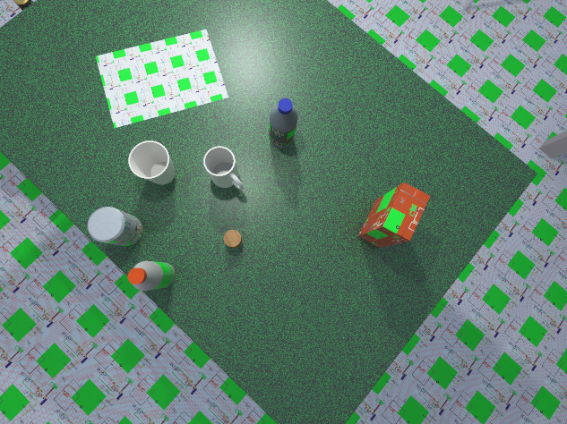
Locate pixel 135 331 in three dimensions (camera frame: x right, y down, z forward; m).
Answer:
(-0.705, 0.571, 1.536)

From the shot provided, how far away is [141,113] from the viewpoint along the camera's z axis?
81.8 cm

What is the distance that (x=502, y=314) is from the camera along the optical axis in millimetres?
1653

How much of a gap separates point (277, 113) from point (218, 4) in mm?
444

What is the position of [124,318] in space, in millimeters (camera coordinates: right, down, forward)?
(-765, 509, 1544)

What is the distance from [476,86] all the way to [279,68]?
1573 mm

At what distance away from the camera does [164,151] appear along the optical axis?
729mm

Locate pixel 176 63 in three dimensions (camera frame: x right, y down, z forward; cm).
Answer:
(-28.1, -39.1, 84.9)

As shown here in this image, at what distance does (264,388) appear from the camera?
0.72 m

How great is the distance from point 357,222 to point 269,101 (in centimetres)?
38.9

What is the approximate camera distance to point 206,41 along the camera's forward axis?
2.840 ft

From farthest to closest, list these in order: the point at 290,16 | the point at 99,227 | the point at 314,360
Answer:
the point at 290,16, the point at 314,360, the point at 99,227

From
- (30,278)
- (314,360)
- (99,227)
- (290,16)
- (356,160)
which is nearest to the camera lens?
(99,227)

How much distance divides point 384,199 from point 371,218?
0.186 feet

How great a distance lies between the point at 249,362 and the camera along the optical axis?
725mm

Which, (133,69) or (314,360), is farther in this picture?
(133,69)

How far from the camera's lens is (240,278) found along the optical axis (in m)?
0.76

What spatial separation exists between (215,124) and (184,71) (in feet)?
0.56

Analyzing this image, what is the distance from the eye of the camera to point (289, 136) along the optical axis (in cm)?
76.0

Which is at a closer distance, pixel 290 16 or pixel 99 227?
pixel 99 227

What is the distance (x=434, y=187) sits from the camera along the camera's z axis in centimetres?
82.8

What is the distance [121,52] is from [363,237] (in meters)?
0.79
